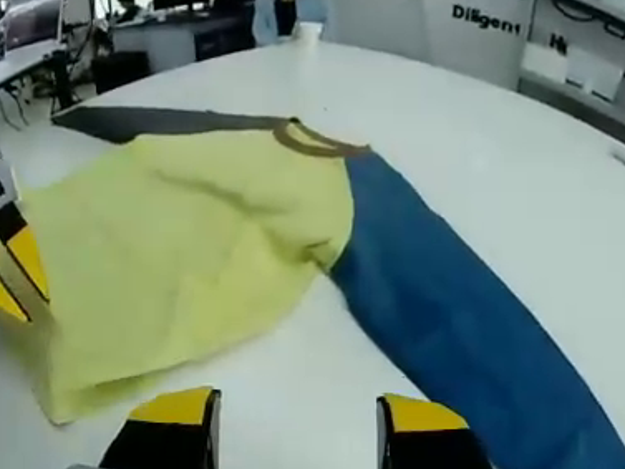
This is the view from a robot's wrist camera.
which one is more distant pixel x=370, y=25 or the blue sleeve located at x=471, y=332 Of pixel x=370, y=25 and the blue sleeve located at x=471, y=332, the more remote from the camera is pixel x=370, y=25.
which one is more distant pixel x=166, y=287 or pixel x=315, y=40 Of pixel x=166, y=287 and pixel x=315, y=40, the more remote from the camera is pixel x=315, y=40.
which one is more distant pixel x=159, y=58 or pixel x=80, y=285 Of pixel x=159, y=58 and pixel x=80, y=285, the more remote from the camera is pixel x=159, y=58.
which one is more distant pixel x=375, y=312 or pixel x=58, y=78 Of pixel x=375, y=312 and pixel x=58, y=78, the more remote from the camera is pixel x=58, y=78.
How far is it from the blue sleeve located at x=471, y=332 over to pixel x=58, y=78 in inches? Taking depth into account, the blue sleeve located at x=471, y=332 and pixel x=58, y=78 are 40.7 in apart.
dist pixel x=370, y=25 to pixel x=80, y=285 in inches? The estimated distance from pixel x=80, y=285 to pixel x=370, y=25 is 51.5 in.
